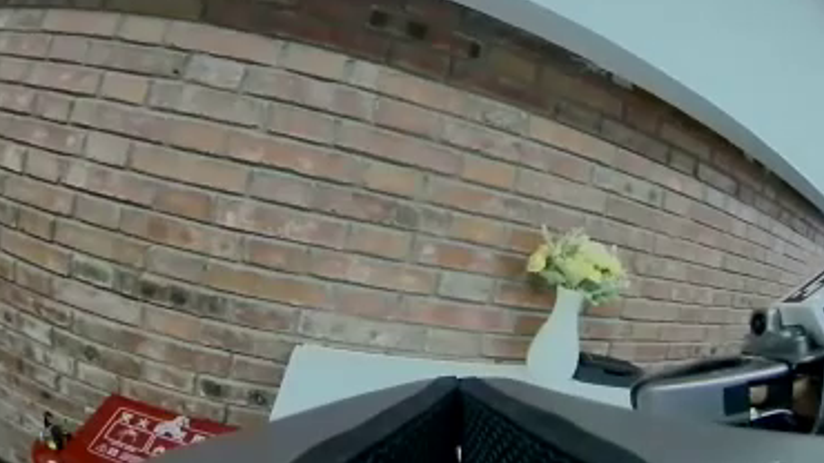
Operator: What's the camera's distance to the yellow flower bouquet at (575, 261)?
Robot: 62.7 cm
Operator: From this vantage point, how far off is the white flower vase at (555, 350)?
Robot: 62.8 cm
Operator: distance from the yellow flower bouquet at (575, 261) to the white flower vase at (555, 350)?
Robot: 18.3 cm
